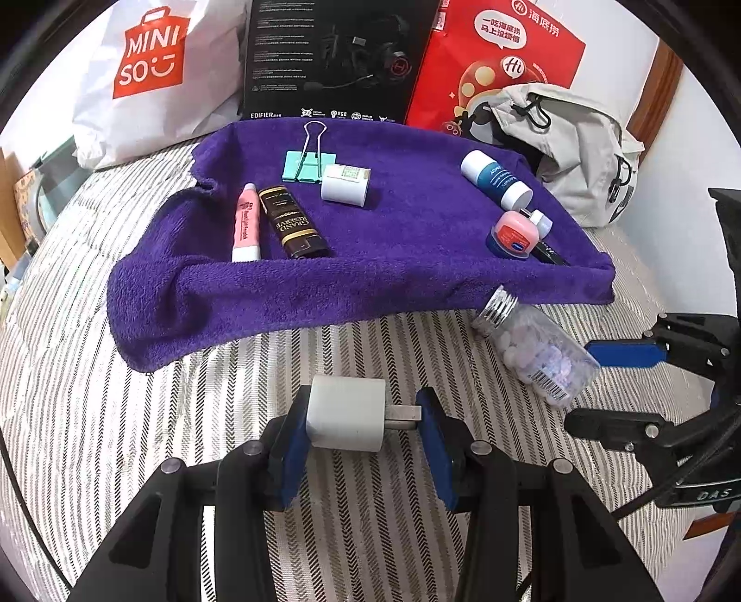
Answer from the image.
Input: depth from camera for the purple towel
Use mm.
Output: 119
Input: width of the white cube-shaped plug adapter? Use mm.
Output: 28
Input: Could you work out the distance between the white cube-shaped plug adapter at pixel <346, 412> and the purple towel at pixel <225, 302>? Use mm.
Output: 74
